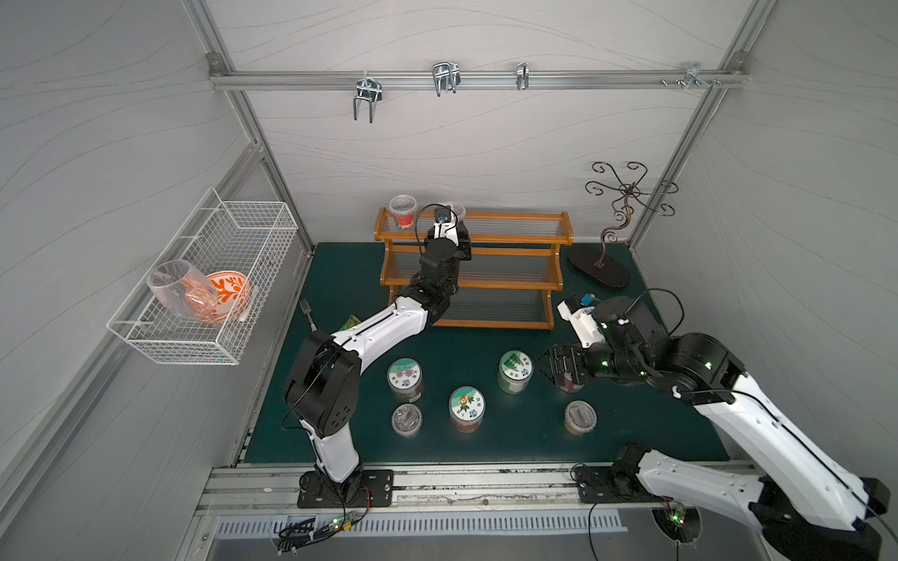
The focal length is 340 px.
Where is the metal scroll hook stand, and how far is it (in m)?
(623, 207), 0.862 m
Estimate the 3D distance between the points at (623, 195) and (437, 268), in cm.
60.3
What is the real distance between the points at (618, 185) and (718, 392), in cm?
68.1
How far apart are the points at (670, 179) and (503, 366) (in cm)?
77.1
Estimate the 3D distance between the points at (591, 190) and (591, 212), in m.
0.28
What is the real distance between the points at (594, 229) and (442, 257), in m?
0.76
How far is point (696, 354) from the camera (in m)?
0.43
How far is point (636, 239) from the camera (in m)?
1.24
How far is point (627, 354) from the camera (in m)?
0.50
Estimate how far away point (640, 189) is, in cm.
94.5
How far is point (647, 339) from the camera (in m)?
0.46
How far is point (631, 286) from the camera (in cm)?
112.9
